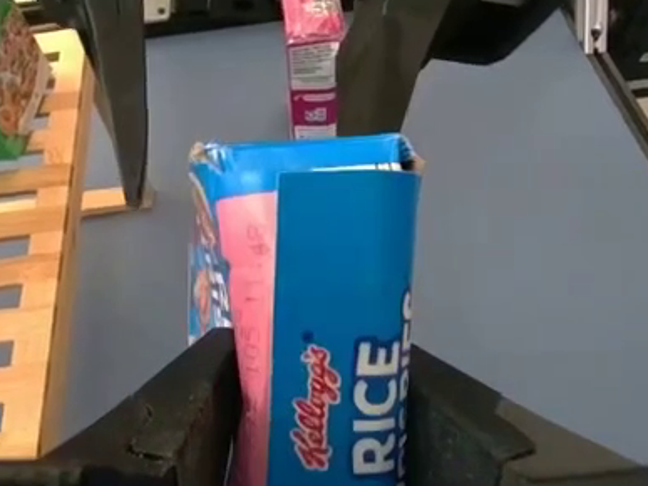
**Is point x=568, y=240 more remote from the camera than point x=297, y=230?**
Yes

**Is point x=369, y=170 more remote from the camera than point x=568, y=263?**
No

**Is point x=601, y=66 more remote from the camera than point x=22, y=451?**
Yes

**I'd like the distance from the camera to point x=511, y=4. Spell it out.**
One hundred seventy-five millimetres

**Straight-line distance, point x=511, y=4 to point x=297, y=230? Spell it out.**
One hundred thirty-four millimetres

